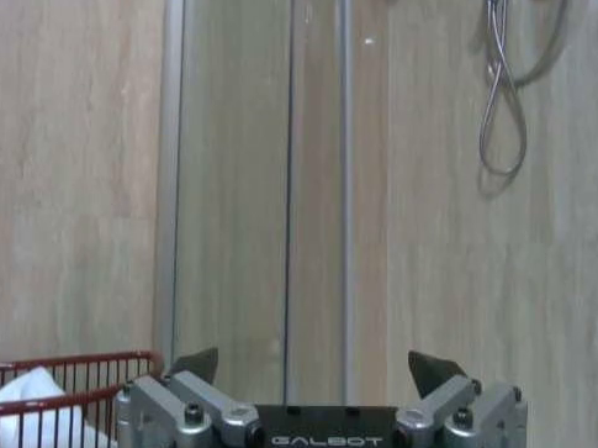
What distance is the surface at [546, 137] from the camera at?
About 107.9 cm.
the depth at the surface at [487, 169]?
117.7 cm.
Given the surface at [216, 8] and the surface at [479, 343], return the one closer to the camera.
It looks like the surface at [216, 8] is nearer.
